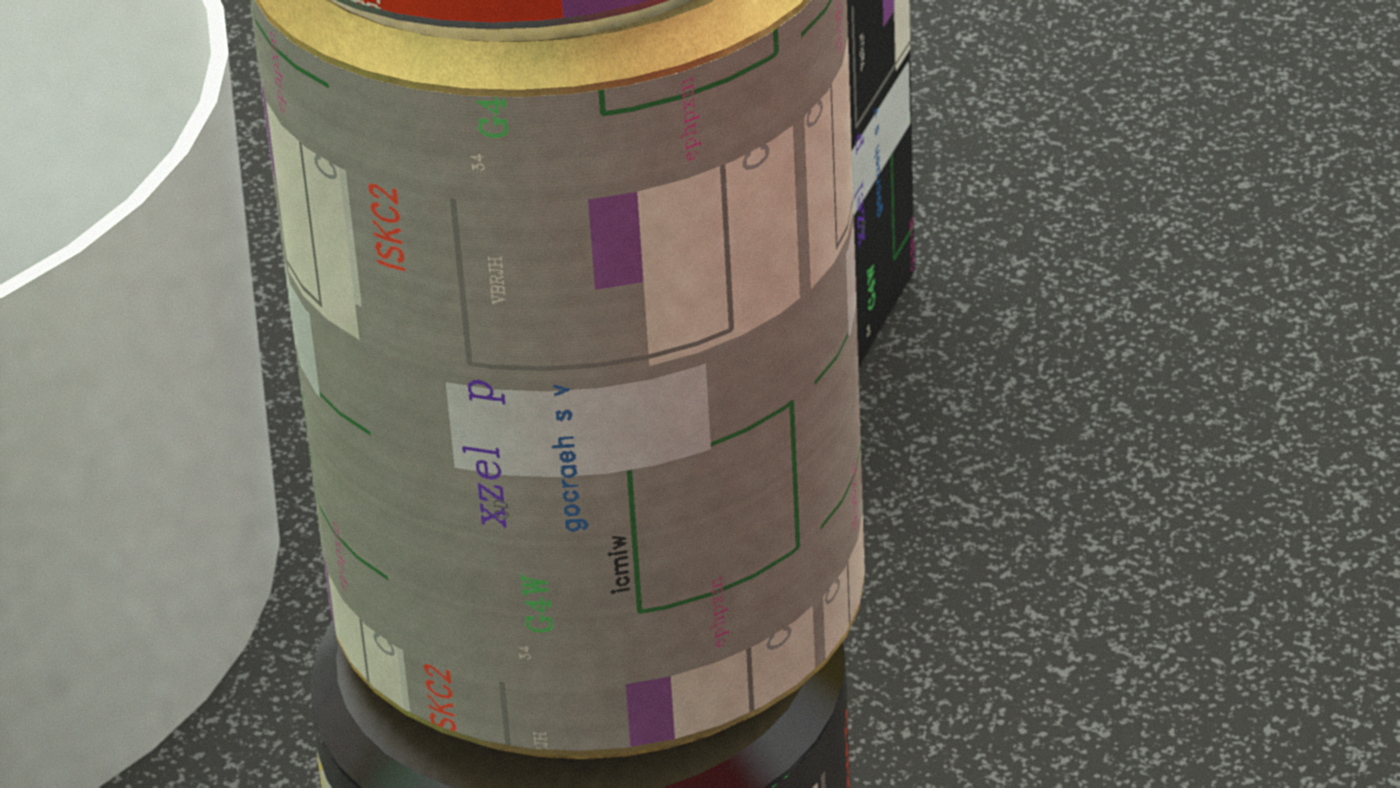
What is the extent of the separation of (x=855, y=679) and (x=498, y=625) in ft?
0.85

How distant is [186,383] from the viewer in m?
0.73

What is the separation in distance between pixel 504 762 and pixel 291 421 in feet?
1.06

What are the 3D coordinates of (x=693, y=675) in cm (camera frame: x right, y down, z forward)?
(-0.1, 3.7, 51.6)

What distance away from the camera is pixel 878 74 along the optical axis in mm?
823

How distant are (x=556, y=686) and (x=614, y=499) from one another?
0.03 meters

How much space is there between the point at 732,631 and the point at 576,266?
6.4 cm

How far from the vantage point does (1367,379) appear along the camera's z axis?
835mm

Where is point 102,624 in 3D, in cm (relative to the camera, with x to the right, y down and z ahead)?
(-11.0, 4.2, 73.1)

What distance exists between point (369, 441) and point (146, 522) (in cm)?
23.6

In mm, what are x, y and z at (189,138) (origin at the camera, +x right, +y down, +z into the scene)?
(-92, -46, 716)

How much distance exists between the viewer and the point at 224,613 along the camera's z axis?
0.77m

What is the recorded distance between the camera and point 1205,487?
0.81 metres

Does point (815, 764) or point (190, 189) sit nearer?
point (815, 764)

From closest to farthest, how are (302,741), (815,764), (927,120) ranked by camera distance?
(815,764) → (302,741) → (927,120)

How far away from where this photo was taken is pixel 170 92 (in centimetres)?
80.1

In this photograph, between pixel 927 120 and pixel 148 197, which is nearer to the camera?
pixel 148 197

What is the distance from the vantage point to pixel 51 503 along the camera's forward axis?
27.84 inches

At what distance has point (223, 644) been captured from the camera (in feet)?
2.53

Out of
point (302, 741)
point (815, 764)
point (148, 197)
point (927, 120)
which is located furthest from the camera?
point (927, 120)

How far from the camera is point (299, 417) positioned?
84.2 centimetres

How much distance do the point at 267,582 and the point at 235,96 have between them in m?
0.20
